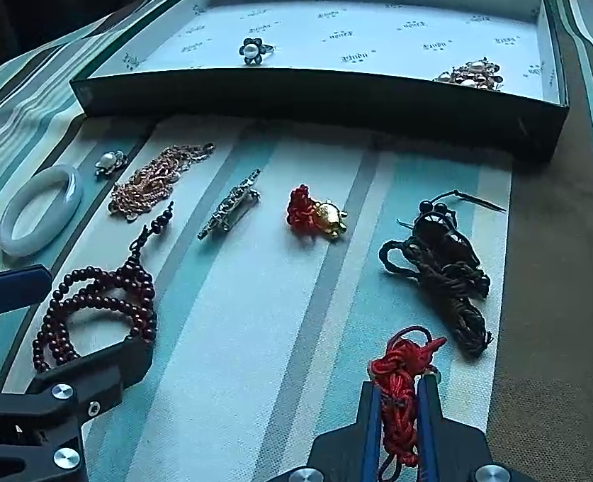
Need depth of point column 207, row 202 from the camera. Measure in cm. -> 21.9
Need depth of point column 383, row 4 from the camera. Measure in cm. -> 34.5
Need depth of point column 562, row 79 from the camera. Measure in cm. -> 19.1
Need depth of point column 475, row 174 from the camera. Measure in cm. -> 19.7
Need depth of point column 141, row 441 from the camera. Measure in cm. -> 14.8
